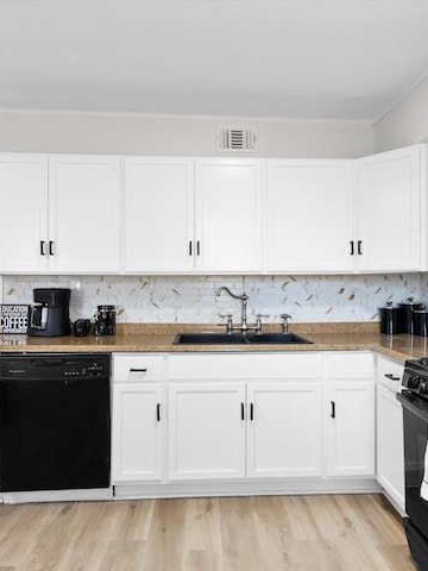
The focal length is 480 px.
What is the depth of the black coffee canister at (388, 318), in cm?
335.7
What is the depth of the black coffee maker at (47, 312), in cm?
316.8
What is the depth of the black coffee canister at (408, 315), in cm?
334.0
